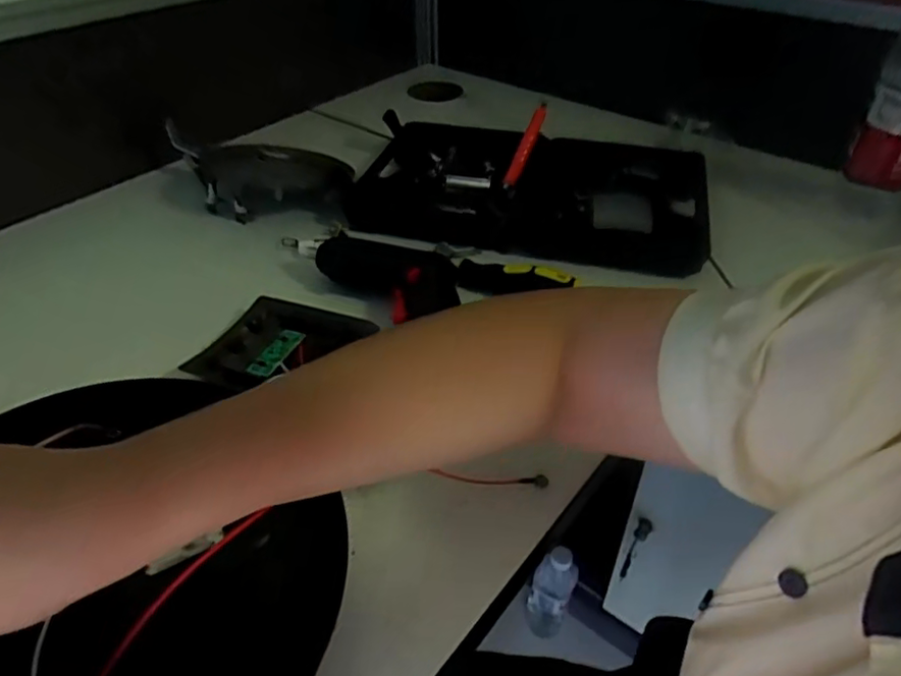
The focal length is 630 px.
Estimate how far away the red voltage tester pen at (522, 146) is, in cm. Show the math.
Opposite edges: (545, 102), (506, 188)
Physical size parallel to the image plane ≈ 9.9 cm
Size in pixels = sqrt((545 - 506)^2 + (188 - 102)^2) = 94 px
Distance from the camera = focal length * physical size / size in pixels = 630 * 9.9 / 94 = 66.4 cm
